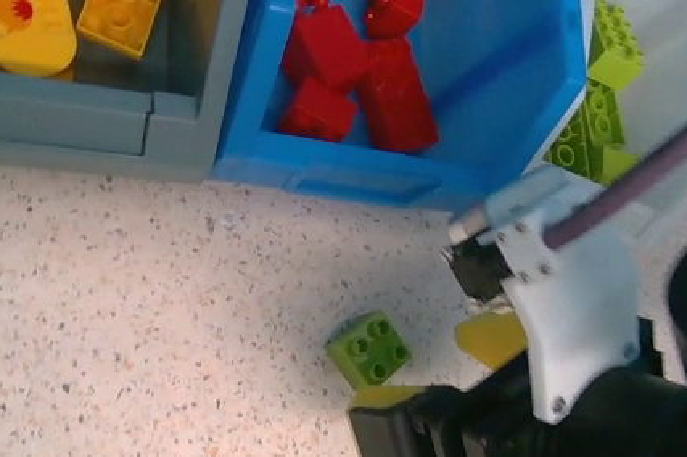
Question: Moving the small square light green lego at (367, 353) horizontally to reach the blue bin at (496, 41): right or left?
Answer: right

Question: Does the small square light green lego at (367, 353) measure under 7 cm across?
Answer: Yep.

Question: From what you can see on screen, is the small square light green lego at (367, 353) up or down from the blue bin at (496, 41)?
Answer: down

